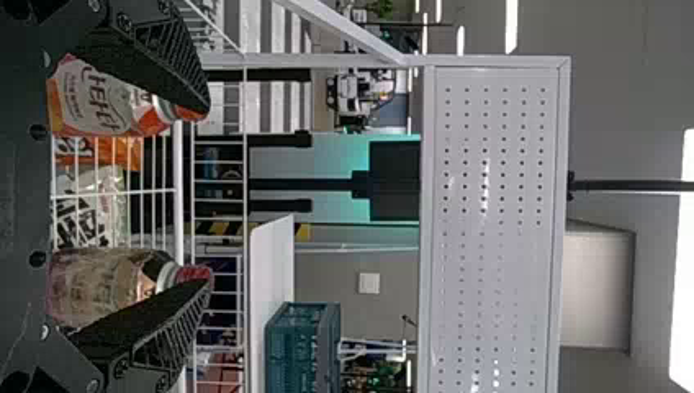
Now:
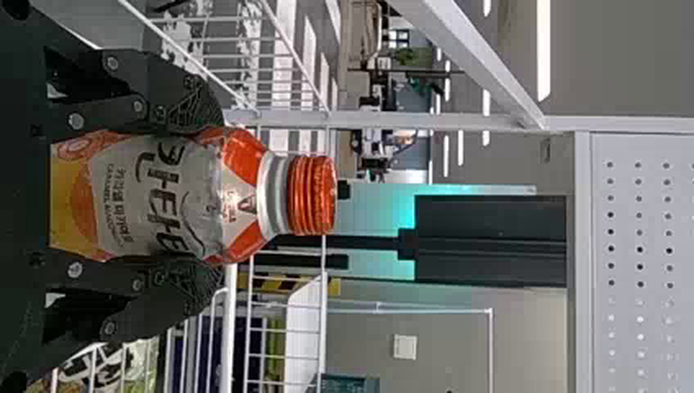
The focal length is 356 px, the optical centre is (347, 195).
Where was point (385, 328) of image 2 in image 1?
[350, 266]
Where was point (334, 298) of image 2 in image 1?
[305, 242]
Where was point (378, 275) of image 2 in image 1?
[344, 220]
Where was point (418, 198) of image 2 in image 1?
[372, 144]
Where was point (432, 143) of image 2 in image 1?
[411, 99]
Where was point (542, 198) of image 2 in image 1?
hidden
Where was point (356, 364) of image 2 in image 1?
[325, 299]
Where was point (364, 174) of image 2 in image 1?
[341, 131]
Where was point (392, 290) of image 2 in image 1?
[357, 233]
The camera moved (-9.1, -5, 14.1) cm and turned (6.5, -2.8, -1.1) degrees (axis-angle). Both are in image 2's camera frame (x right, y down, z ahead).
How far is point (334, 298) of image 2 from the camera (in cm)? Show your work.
In image 1: (305, 242)
Lens distortion: small
With the camera's turn undone = (305, 242) rotated by (-6.5, 2.8, 1.1) degrees = (321, 283)
Disparity in y = 283 - 298 = -15 px
Pixels from centre = 283 - 195 = 88 px
Depth = (focal length · move down - pixels from centre · move ahead) / disparity = (356 · (-5) - 88 · 14.1) / (-15) = (-1780 - 1240.8) / (-15) = -3020.8 / (-15) = 201.4 cm
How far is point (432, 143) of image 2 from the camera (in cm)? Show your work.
In image 1: (411, 99)
Lens distortion: small
With the camera's turn undone = (411, 99) rotated by (-6.5, 2.8, 1.1) degrees = (429, 142)
Disparity in x = 429 - 432 = -3 px, too small to triangulate
Depth ≈ 795.5 cm
